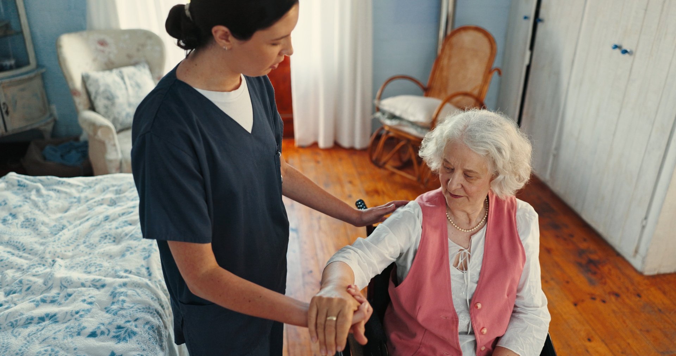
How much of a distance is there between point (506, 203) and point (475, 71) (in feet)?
8.14

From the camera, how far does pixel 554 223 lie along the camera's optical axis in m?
3.13

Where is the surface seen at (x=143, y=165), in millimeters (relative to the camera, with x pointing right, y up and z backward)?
(-358, 23, -903)

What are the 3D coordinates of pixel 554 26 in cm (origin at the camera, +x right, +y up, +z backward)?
(149, 104, -338)

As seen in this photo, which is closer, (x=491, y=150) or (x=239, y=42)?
(x=239, y=42)

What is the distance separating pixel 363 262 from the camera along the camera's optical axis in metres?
1.29

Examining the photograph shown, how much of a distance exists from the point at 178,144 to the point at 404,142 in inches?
118

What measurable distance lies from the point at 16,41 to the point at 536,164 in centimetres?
404

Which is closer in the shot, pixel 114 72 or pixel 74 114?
pixel 114 72

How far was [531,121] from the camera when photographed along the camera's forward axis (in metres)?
3.75

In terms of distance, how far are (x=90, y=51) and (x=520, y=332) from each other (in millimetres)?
3330

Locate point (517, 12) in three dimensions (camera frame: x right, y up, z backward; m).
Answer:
(1.45, 1.34, -3.98)

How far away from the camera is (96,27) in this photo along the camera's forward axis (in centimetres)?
374

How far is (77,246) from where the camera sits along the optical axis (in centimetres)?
175

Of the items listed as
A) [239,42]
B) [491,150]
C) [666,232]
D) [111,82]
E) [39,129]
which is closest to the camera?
[239,42]

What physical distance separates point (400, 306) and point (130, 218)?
111cm

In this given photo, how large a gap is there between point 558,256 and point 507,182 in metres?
1.68

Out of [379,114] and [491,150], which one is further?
[379,114]

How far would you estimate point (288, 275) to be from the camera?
262cm

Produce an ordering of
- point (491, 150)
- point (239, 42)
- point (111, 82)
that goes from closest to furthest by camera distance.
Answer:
1. point (239, 42)
2. point (491, 150)
3. point (111, 82)

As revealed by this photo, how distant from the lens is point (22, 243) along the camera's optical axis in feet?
5.70

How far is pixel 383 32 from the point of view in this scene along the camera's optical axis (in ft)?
13.8

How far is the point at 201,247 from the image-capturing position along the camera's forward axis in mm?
952
